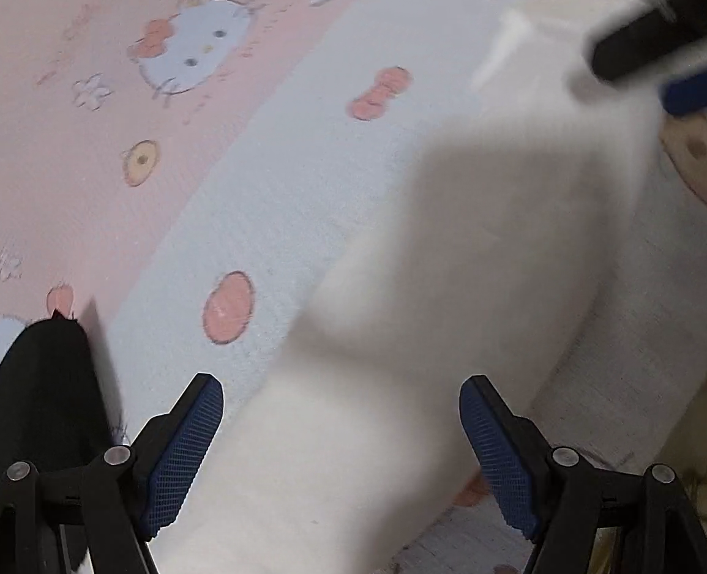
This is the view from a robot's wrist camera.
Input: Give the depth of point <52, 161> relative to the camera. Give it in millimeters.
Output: about 368 millimeters
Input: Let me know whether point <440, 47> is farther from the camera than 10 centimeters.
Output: yes
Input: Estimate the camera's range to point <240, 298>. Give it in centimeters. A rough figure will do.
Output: about 25 centimeters
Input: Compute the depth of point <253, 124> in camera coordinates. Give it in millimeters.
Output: about 310 millimeters
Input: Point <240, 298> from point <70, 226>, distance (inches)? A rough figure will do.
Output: about 14 inches
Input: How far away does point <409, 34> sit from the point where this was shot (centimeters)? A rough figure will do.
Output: about 25 centimeters
